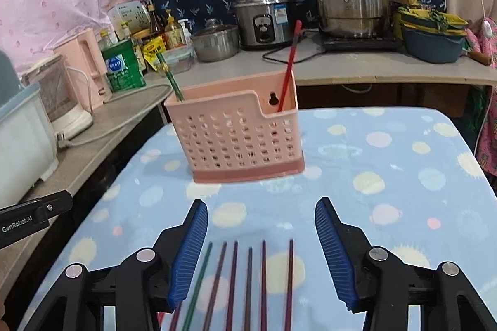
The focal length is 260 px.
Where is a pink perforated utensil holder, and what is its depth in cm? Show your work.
Pixel: (240, 133)
Opposite edges: (179, 139), (298, 121)
Span in pixels = √((298 − 179)² + (139 − 121)²) = 120 px
True span ≈ 17.9 cm
Distance = focal length × true span ÷ span in pixels = 260 × 17.9 ÷ 120 = 38.8 cm
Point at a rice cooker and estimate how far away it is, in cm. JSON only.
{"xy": [266, 20], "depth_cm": 84.0}
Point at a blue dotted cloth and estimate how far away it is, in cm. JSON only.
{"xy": [404, 162], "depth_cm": 36.0}
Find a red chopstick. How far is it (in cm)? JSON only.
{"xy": [289, 67], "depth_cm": 36.1}
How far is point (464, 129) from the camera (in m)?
0.727
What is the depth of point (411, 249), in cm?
24.1
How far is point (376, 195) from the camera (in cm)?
32.1
